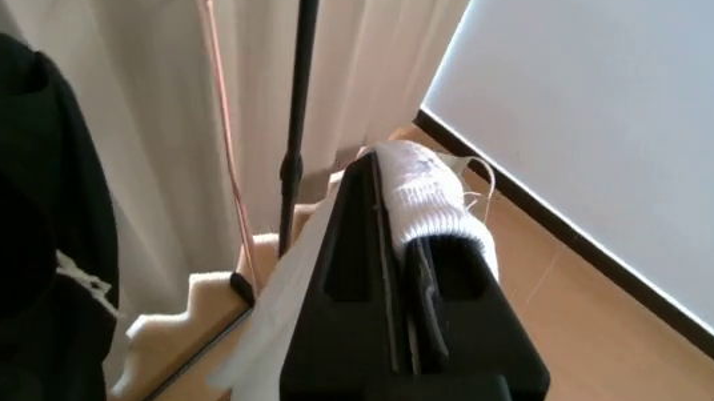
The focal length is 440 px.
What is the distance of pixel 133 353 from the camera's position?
123.9cm

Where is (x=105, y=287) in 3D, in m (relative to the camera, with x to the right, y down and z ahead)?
(-0.305, 0.105, 0.526)

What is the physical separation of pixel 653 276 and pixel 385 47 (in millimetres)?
1256

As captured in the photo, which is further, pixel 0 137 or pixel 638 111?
pixel 638 111

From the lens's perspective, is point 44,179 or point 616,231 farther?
point 616,231

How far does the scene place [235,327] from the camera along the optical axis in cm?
131.8

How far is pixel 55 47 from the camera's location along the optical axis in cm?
51.0

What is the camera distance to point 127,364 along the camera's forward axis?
121.8 centimetres

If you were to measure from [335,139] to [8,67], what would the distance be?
3.295 ft

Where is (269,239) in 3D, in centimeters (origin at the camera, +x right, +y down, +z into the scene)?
(-30.5, 13.2, 151.2)

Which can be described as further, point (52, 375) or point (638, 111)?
point (638, 111)

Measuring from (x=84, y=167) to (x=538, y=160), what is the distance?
5.034 feet

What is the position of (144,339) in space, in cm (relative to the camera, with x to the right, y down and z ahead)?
(-61.8, 40.1, 126.5)

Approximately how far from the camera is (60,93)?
1.478ft

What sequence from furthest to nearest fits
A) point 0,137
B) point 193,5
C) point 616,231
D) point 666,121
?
point 616,231
point 666,121
point 193,5
point 0,137

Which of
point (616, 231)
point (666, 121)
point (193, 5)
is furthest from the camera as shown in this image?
point (616, 231)

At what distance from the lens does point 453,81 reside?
172.1cm

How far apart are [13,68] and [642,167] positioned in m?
1.582

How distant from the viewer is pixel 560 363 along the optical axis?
4.817 feet

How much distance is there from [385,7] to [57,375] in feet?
3.144

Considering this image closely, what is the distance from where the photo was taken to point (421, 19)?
126.8 centimetres

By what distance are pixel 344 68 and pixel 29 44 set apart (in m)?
0.728

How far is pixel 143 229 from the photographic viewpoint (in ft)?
2.844
